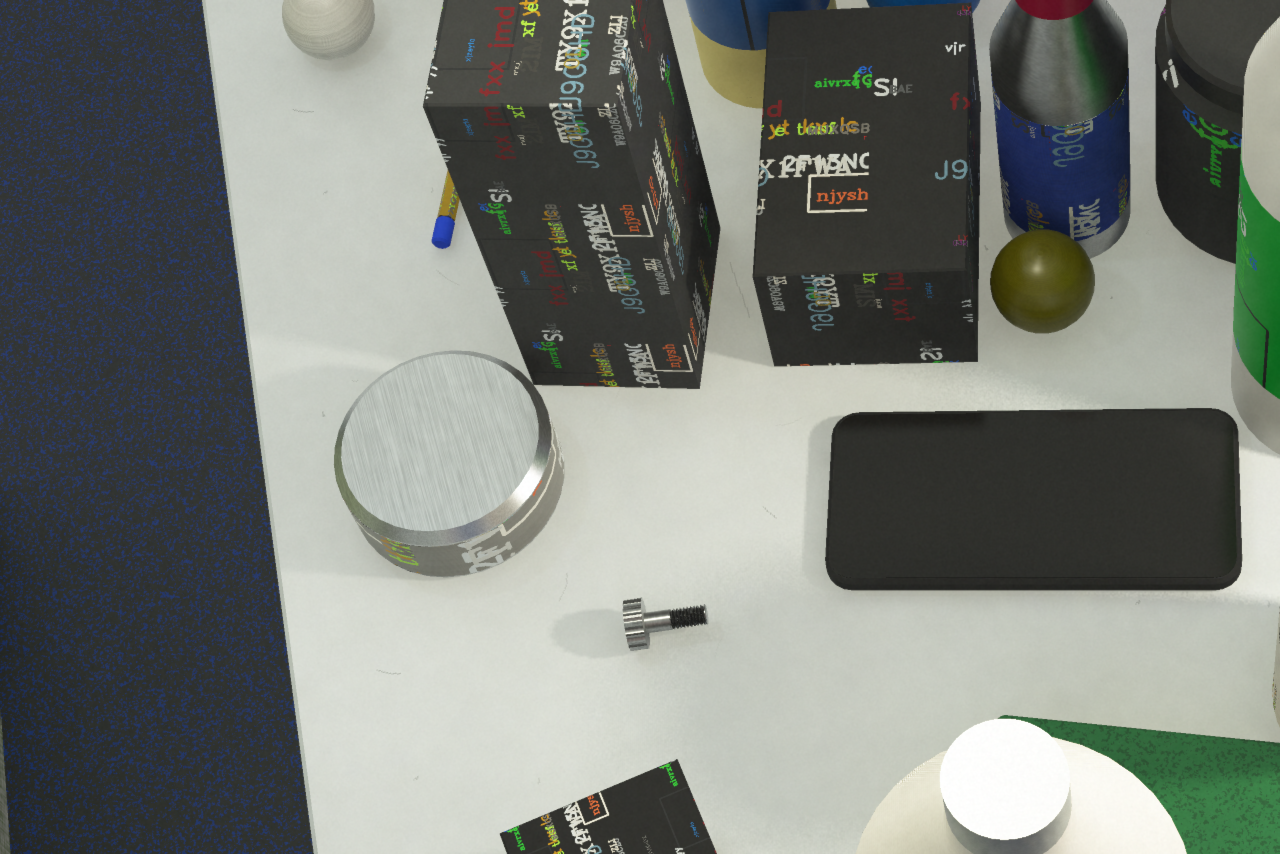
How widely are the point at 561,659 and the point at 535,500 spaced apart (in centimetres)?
6.1

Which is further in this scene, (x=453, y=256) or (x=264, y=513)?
(x=264, y=513)

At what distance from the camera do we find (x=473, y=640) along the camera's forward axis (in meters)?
1.016

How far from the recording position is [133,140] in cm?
202.2

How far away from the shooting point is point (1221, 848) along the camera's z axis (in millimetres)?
892

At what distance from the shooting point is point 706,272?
3.479 feet

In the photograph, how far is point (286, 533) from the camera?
1.053 meters

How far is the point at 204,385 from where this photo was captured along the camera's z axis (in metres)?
1.902

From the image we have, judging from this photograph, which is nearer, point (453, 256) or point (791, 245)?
point (791, 245)

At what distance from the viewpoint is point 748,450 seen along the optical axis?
3.401 ft

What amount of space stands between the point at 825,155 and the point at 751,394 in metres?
0.099

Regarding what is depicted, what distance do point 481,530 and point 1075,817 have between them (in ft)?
1.314

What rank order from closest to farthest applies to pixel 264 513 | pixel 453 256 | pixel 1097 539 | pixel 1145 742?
pixel 1145 742 → pixel 1097 539 → pixel 453 256 → pixel 264 513

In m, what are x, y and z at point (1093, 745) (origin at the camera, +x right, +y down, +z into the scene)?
(0.155, 0.109, 0.917)

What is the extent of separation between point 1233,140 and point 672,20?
0.278 meters

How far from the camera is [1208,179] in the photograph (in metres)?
0.996

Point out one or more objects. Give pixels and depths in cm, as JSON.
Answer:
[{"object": "can", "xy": [449, 463], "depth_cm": 101.5}, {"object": "bolt", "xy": [656, 621], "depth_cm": 99.3}]

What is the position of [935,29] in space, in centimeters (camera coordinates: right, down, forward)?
(11.4, -15.3, 103.7)
